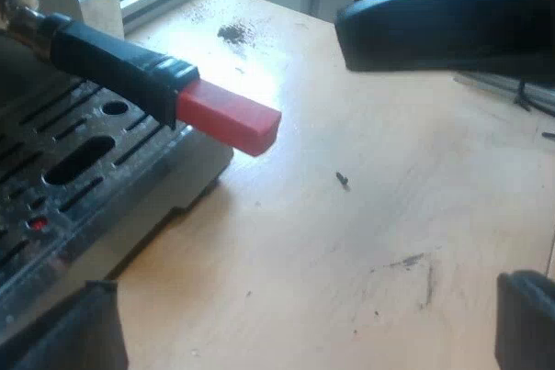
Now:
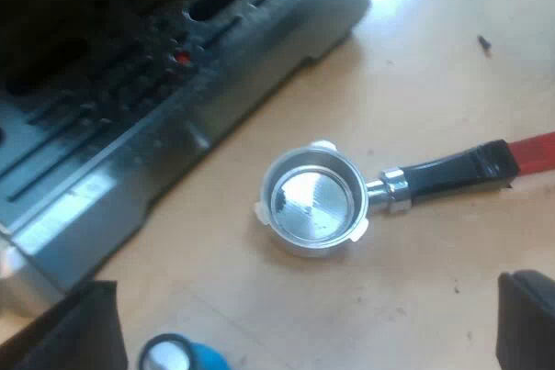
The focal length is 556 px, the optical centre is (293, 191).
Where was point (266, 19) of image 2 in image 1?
[128, 177]
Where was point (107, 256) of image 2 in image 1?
out of view
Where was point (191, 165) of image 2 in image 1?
hidden
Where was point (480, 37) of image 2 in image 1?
[337, 173]
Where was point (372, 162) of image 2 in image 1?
[251, 304]
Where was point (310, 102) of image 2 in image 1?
[183, 251]
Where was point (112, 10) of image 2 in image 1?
out of view
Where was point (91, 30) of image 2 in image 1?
out of view
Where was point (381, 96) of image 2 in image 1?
[254, 237]
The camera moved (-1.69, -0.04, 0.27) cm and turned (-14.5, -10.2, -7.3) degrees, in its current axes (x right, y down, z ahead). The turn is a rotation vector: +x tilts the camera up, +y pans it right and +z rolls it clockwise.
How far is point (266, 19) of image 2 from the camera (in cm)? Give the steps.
In image 1: (128, 177)
Lens distortion: small
With the camera's turn undone = (128, 177) rotated by (14.5, 10.2, 7.3) degrees = (239, 20)
Disparity in x = 239 - 266 = -27 px
Pixels from centre = 239 - 293 = -54 px
Depth = (focal length * move right - pixels from centre * move ahead) / disparity = (556 * (-1.69) - (-54) * 0.27) / (-27) = (-939.64 - (-14.58)) / (-27) = -925.06 / (-27) = 34.3 cm
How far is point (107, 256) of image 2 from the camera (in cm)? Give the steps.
In image 1: out of view, so can't triangulate
Estimated depth ≈ 31.8 cm
